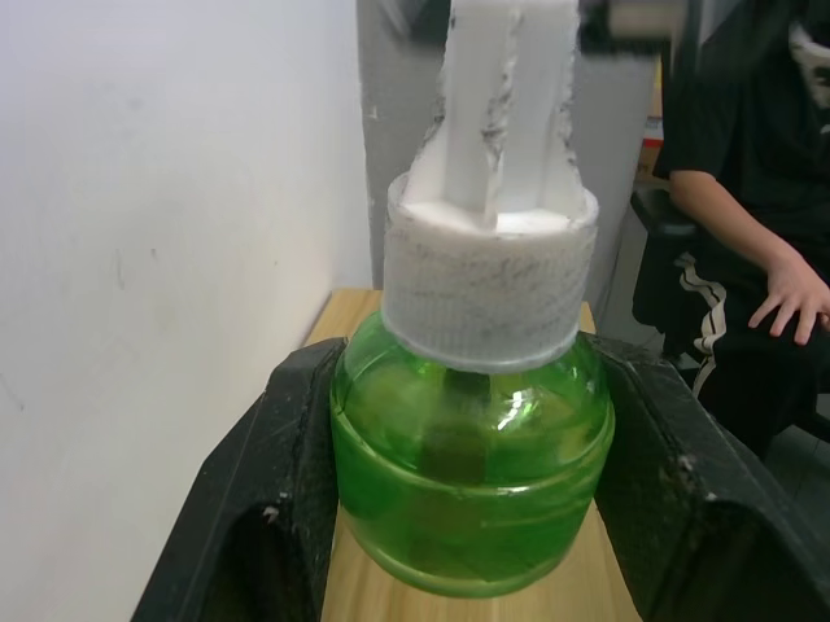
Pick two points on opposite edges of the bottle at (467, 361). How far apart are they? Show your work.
True span ≈ 7.2 cm
Edges: (444, 61), (486, 596)
Span in the image = √((486 - 444)² + (596 - 61)²) = 537 px
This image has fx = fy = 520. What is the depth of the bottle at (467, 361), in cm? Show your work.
Depth = focal length · true span / span in the image = 520 · 7.2 / 537 = 7.0 cm
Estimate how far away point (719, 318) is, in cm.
92.6
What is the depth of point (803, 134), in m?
0.876
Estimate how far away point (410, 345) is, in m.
0.065
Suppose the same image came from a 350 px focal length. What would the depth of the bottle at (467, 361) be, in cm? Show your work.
Depth = focal length · true span / span in the image = 350 · 7.2 / 537 = 4.7 cm
